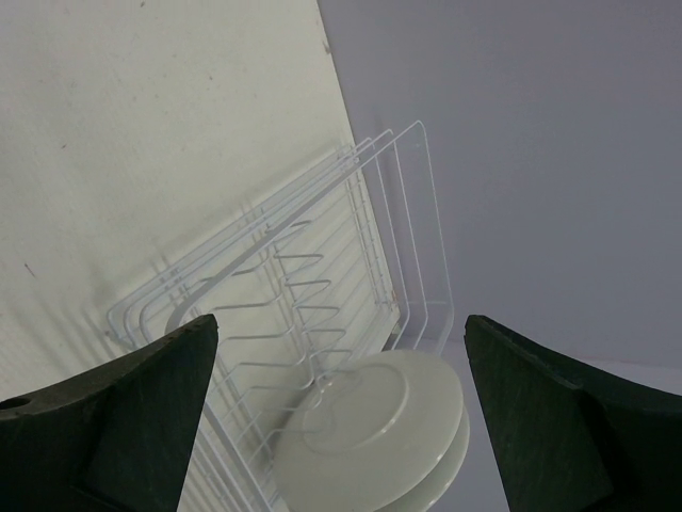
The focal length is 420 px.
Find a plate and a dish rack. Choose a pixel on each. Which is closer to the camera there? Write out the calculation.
Plate: pixel (368, 434), depth ≈ 34.5 cm
Dish rack: pixel (311, 288), depth ≈ 50.6 cm
Depths: 34.5 < 50.6
Closer: plate
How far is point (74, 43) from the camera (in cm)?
27.0
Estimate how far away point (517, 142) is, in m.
0.494
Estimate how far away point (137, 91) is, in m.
0.309
